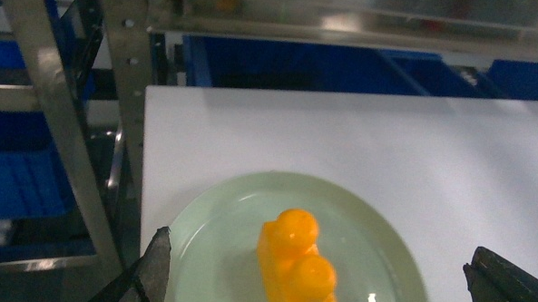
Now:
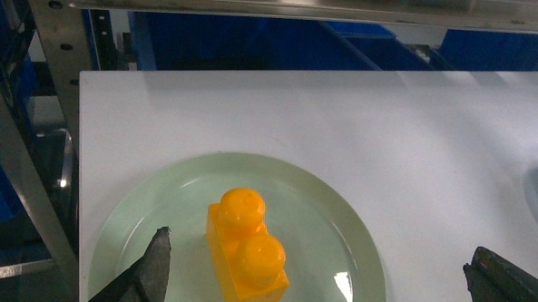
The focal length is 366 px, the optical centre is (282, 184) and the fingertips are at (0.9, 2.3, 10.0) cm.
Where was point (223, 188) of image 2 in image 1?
[277, 206]
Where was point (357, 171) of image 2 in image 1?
[403, 198]
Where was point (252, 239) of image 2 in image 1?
[306, 260]
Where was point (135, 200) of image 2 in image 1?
[193, 212]
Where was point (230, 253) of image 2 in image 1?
[282, 271]
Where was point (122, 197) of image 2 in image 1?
[182, 208]
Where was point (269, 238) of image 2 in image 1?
[321, 260]
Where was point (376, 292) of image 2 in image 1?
out of view
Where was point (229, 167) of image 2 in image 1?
[283, 186]
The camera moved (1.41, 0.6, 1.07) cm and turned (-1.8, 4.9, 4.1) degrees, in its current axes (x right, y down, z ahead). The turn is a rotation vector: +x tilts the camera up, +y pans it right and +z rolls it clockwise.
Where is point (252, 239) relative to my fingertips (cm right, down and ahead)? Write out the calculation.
Same point in image 1: (306, 260)
Lens distortion: small
With the camera's turn undone = (306, 260) rotated by (1.8, -4.9, -4.1) degrees = (280, 247)
Parallax in x = 280 - 252 = 28 px
Pixels from centre = 280 - 282 = -2 px
Depth = (focal length * move right - pixels from centre * move ahead) / parallax = (366 * 1.41 - (-2) * 1.07) / 28 = (516.06 - (-2.14)) / 28 = 518.2 / 28 = 18.5 cm
Right of the camera = (x - centre x) * depth / focal length = (252 - 282) * 18.5 / 366 = -1.5 cm
Down from the camera = (y - centre y) * depth / focal length = (239 - 184) * 18.5 / 366 = 2.8 cm
Offset = (right, down, depth) - fingertips = (-1.5, 2.8, 18.5) - (0.9, 2.3, 10.0) = (-2.4, 0.5, 8.5) cm
Is that point where the fingertips would close? no
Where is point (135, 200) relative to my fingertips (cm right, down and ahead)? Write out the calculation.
Same point in image 1: (193, 212)
Lens distortion: small
With the camera's turn undone = (193, 212) rotated by (1.8, -4.9, -4.1) degrees = (161, 209)
Parallax in x = 161 - 135 = 26 px
Pixels from centre = 161 - 282 = -121 px
Depth = (focal length * move right - pixels from centre * move ahead) / parallax = (366 * 1.41 - (-121) * 1.07) / 26 = (516.06 - (-129.47)) / 26 = 645.53 / 26 = 24.8 cm
Right of the camera = (x - centre x) * depth / focal length = (135 - 282) * 24.8 / 366 = -10.0 cm
Down from the camera = (y - centre y) * depth / focal length = (200 - 184) * 24.8 / 366 = 1.1 cm
Offset = (right, down, depth) - fingertips = (-10.0, 1.1, 24.8) - (0.9, 2.3, 10.0) = (-10.9, -1.2, 14.8) cm
Is that point where the fingertips would close? no
